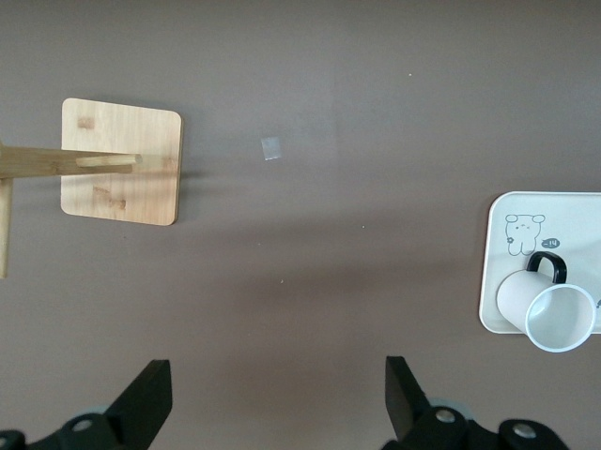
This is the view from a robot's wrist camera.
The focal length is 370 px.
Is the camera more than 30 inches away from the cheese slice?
not in view
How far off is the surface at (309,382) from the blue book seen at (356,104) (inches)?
not in this picture
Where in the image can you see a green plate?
no green plate in this image
